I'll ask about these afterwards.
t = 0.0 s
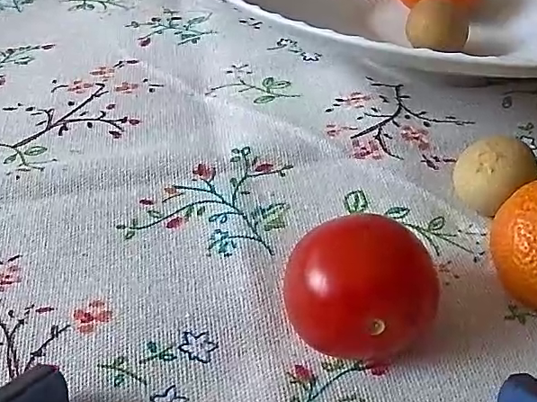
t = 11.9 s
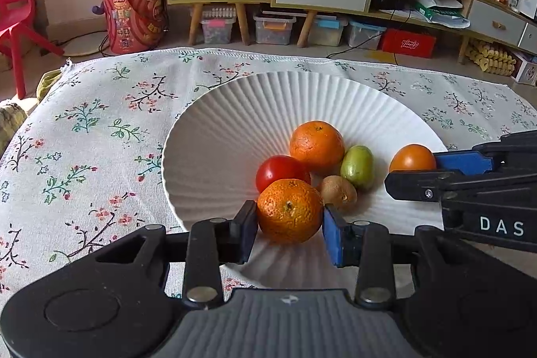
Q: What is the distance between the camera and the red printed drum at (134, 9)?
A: 92.4 cm
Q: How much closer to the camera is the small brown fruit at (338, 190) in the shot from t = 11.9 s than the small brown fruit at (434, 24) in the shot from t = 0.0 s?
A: 6.1 cm
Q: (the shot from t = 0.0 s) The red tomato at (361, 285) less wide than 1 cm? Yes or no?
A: no
